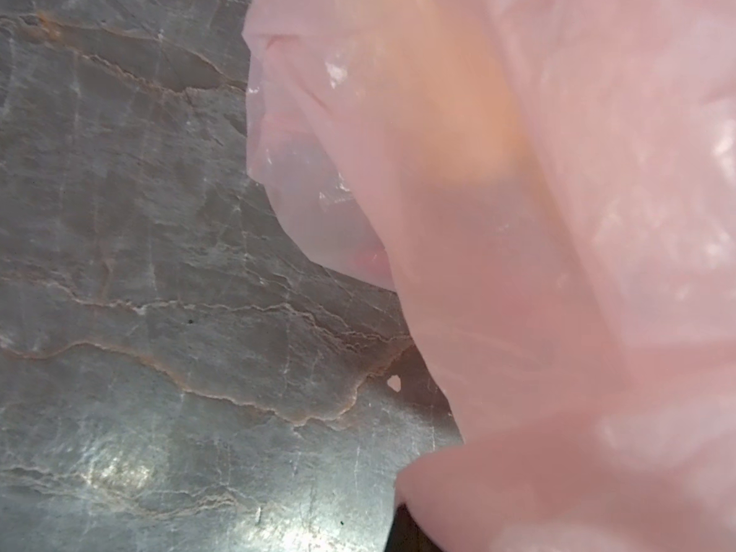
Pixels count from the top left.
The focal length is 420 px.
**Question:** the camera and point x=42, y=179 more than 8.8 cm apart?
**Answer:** Yes

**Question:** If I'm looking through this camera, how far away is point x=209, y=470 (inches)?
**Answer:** 6.3 in

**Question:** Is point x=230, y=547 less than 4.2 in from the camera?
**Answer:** No

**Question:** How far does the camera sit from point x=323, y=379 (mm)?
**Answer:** 168 mm

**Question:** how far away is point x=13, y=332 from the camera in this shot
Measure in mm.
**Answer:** 155 mm

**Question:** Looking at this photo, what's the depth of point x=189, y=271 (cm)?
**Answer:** 16.4 cm

